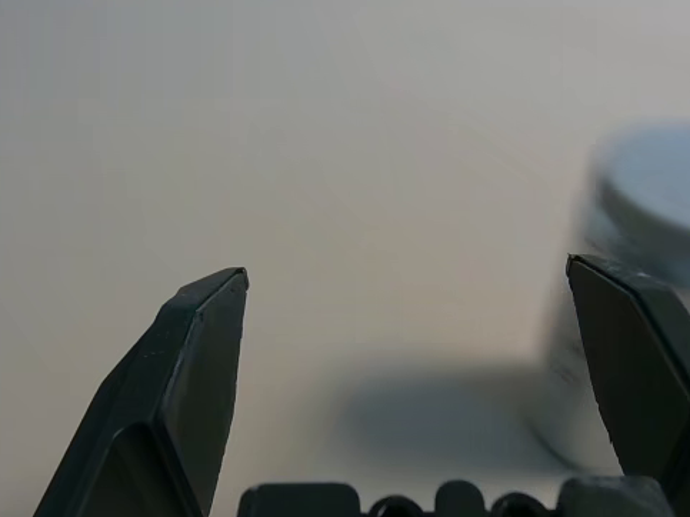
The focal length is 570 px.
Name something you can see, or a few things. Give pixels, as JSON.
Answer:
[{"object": "bottle", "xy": [689, 302]}]

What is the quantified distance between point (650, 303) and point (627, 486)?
0.129 ft

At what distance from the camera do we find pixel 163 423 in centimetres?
7.7

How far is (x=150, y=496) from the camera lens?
8.0cm

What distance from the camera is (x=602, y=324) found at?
103mm

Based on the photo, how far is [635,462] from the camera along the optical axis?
88 millimetres

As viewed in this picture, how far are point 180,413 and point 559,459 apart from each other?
16.6 cm

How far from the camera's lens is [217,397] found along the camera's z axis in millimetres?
100

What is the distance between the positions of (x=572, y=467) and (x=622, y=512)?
0.526ft

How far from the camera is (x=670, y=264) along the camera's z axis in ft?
0.453

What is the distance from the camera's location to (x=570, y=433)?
192 mm

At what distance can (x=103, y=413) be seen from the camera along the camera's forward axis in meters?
0.077

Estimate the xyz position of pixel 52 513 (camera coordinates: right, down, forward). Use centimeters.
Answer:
(-3.4, 3.0, 6.6)

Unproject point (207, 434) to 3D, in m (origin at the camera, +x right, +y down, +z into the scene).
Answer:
(-0.022, 0.029, 0.093)
